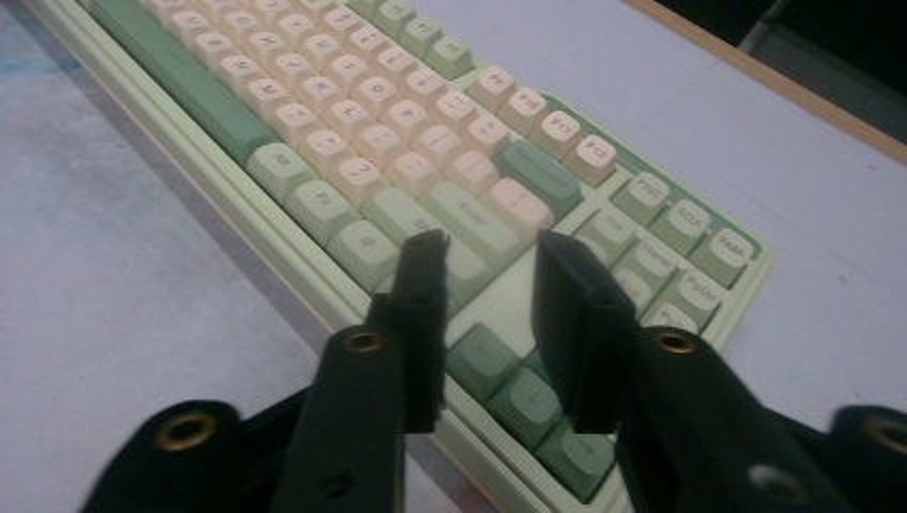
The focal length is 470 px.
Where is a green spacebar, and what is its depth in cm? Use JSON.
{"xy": [234, 127], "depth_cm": 17.3}
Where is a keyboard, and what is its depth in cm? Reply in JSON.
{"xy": [354, 137], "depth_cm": 18.5}
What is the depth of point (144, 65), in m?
0.192
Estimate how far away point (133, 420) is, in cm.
13.4
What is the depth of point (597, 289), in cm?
8.0
